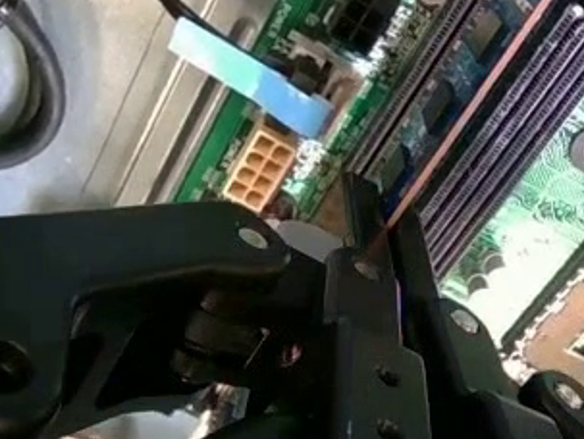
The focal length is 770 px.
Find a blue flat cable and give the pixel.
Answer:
(253,76)

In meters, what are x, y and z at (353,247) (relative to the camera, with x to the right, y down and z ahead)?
(0.011, 0.005, 0.133)

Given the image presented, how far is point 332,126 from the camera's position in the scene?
17.0 centimetres

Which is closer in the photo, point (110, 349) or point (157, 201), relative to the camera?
point (110, 349)

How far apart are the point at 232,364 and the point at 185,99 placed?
0.093 metres

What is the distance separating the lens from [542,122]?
0.168 metres

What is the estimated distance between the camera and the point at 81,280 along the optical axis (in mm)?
85

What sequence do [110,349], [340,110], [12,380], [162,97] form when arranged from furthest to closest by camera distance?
1. [162,97]
2. [340,110]
3. [110,349]
4. [12,380]

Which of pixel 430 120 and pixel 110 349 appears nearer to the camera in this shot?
pixel 110 349

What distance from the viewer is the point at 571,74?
0.162 meters

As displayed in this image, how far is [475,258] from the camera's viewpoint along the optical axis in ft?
0.630

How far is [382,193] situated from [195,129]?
4.9 centimetres

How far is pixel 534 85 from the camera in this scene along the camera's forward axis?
6.41 inches

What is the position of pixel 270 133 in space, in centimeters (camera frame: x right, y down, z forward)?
(-0.4, -1.8, 16.3)

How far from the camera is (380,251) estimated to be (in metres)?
0.137

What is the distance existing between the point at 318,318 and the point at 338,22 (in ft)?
0.242

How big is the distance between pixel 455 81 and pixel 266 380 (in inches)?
3.36

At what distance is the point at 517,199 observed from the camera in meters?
0.183
